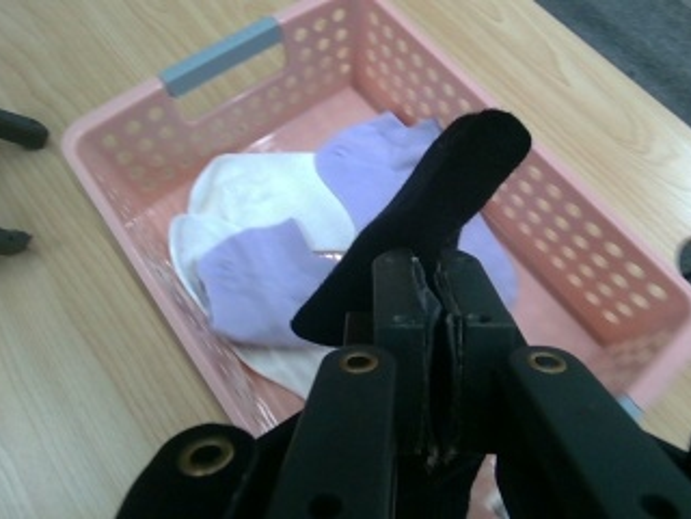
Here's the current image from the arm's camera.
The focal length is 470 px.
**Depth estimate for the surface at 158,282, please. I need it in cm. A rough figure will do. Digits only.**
24

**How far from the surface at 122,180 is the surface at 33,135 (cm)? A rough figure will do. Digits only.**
10

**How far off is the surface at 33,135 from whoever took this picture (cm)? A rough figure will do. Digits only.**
35

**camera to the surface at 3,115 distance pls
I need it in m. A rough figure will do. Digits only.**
0.34

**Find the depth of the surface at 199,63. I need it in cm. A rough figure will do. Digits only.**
29

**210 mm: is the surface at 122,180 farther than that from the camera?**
yes

